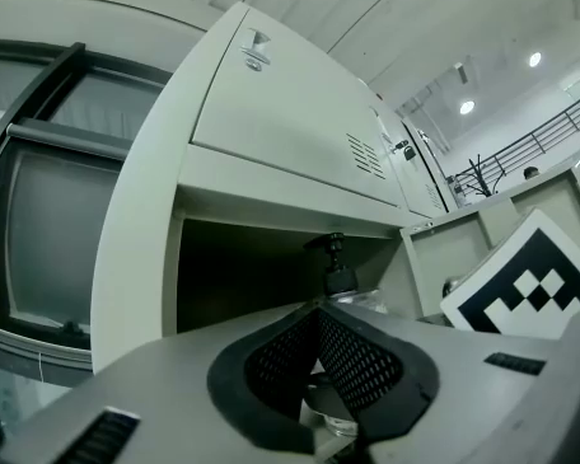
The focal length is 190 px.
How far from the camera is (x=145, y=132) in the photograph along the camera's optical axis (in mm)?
92

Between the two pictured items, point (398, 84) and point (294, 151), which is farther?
point (398, 84)

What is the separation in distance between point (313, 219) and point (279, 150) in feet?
0.209

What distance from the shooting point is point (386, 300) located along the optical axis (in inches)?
10.04

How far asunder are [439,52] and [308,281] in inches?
71.72

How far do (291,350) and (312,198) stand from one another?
10.6 centimetres

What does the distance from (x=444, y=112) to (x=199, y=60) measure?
5882 mm

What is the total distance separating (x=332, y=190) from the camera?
169mm

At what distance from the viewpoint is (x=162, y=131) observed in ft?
0.323

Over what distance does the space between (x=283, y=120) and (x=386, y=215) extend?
0.519ft

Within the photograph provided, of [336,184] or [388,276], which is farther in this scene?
[388,276]

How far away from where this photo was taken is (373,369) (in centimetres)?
6.2

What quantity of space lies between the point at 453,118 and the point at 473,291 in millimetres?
6230

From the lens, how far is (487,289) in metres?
0.056

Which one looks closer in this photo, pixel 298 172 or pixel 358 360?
pixel 358 360

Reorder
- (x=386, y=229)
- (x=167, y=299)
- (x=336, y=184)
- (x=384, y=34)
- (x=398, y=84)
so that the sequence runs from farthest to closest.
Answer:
(x=398, y=84) > (x=384, y=34) > (x=386, y=229) > (x=336, y=184) > (x=167, y=299)

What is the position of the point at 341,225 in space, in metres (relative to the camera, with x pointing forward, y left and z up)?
(0.179, -0.049, 0.006)

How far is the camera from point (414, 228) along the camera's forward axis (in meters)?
0.211

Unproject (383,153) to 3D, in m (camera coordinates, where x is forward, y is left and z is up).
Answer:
(0.282, -0.157, 0.132)

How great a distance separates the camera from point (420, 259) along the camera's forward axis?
21.2 centimetres

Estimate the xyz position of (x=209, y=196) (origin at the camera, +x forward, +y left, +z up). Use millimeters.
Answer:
(111, 49, 20)

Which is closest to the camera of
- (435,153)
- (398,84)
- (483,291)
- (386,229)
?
(483,291)

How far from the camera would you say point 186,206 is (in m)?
0.113
